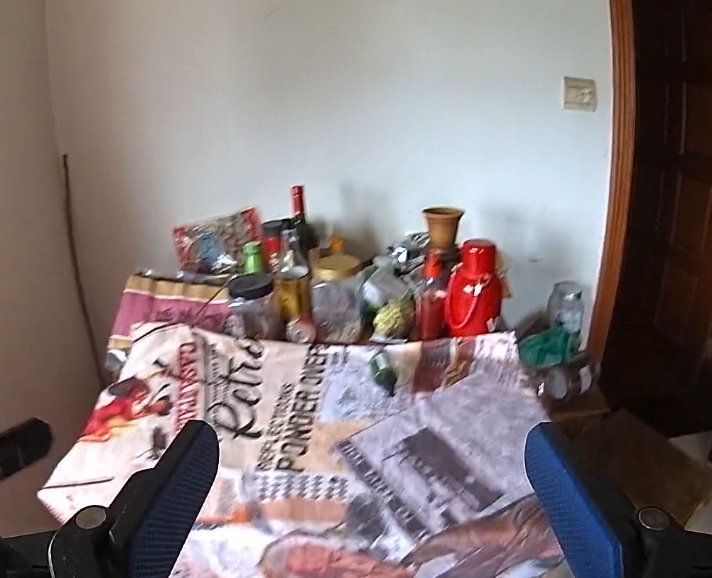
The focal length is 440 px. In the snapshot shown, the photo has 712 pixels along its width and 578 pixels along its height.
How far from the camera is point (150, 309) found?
2.928 feet

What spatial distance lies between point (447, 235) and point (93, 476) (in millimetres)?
785

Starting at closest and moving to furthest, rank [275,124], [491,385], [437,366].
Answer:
[491,385], [437,366], [275,124]

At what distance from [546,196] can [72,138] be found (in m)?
1.36

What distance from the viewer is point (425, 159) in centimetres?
104.9

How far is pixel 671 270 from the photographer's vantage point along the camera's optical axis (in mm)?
1669

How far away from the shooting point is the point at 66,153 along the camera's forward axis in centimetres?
107.3

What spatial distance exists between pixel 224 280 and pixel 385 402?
18.84 inches

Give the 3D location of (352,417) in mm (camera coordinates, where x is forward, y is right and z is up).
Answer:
(670, -6, -203)

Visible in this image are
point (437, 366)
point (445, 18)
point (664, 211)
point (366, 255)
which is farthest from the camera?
point (664, 211)

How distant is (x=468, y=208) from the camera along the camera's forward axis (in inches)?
43.02

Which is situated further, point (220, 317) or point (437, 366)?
point (220, 317)

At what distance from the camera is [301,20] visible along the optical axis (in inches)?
36.31

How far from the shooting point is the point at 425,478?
0.54 metres

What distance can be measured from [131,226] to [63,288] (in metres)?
0.29

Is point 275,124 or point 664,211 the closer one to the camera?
point 275,124

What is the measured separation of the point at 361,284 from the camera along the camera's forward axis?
884 mm

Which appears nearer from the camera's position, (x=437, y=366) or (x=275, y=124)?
(x=437, y=366)

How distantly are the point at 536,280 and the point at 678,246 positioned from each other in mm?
1078

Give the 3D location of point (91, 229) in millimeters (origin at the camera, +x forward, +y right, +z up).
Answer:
(1163, -812, 192)

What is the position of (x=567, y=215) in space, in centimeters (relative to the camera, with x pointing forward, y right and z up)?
(107.2, 56.6, 20.4)

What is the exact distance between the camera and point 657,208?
1.71 meters

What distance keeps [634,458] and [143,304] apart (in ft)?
3.90
